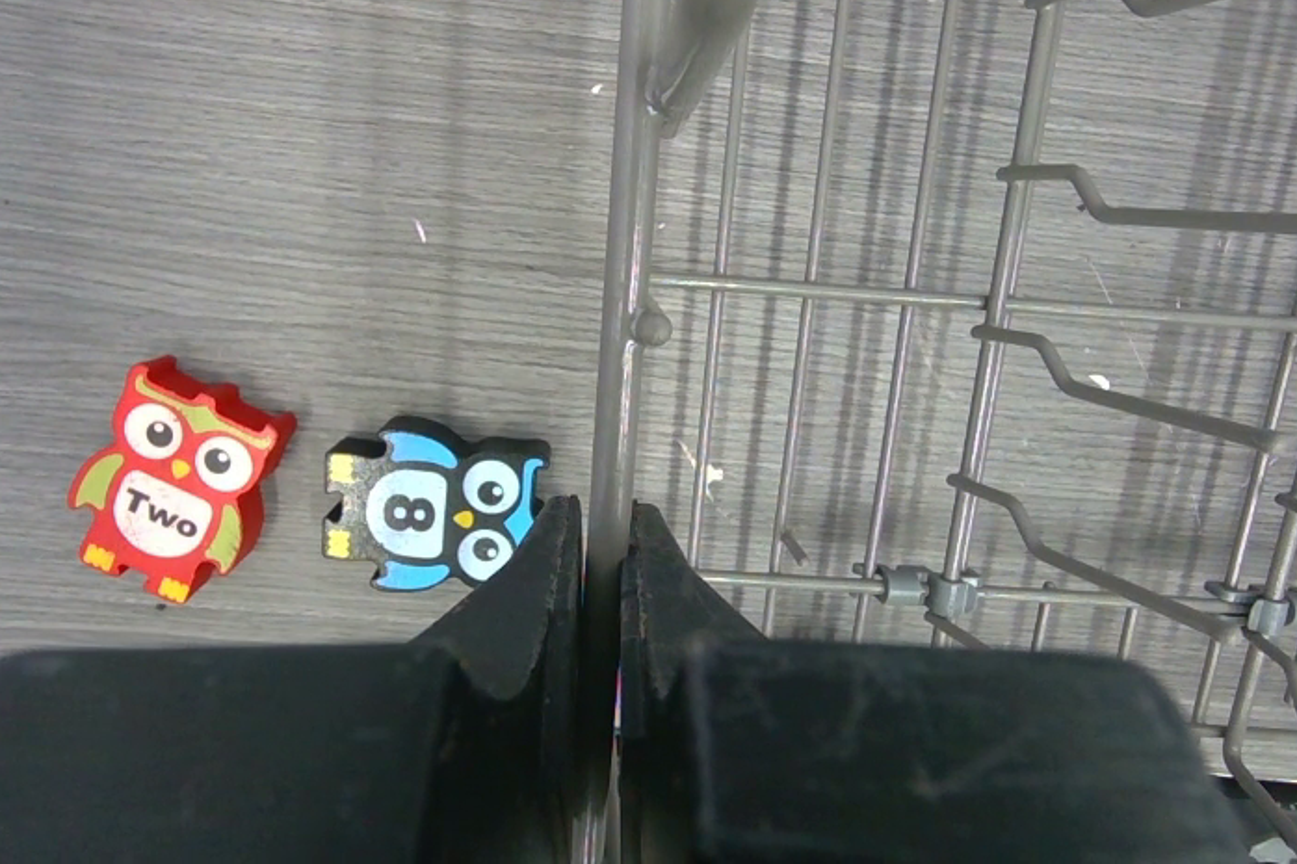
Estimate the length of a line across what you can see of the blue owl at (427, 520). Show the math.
True size ≈ 5.4 cm
Edge pixels: (417, 590), (443, 426)
Size in the image = √((443 − 417)² + (590 − 426)²) = 166 px
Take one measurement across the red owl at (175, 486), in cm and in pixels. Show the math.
True size ≈ 6.5 cm
Edge pixels: (137, 569), (223, 386)
Size in the image = √((223 − 137)² + (569 − 386)²) = 202 px
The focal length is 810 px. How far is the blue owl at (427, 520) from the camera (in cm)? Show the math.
Distance = focal length × true size ÷ size in the image = 810 × 5.4 ÷ 166 = 26.3 cm
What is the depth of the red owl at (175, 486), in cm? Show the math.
Distance = focal length × true size ÷ size in the image = 810 × 6.5 ÷ 202 = 26.1 cm
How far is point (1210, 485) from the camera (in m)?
0.281
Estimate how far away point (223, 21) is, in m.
0.237
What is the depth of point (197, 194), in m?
0.247
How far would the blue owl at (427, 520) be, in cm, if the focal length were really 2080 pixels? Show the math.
Distance = focal length × true size ÷ size in the image = 2080 × 5.4 ÷ 166 = 67.7 cm
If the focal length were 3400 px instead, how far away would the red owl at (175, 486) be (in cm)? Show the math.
Distance = focal length × true size ÷ size in the image = 3400 × 6.5 ÷ 202 = 109.4 cm
